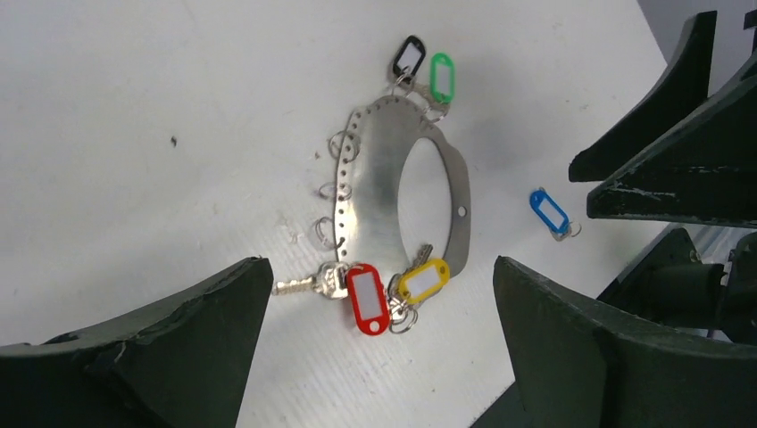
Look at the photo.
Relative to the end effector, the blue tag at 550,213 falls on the right.
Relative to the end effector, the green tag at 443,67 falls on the right.
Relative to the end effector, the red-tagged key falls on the left.
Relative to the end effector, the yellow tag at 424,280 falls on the right.
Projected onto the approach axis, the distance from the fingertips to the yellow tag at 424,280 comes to 0.069m.
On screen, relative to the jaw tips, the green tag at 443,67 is higher.
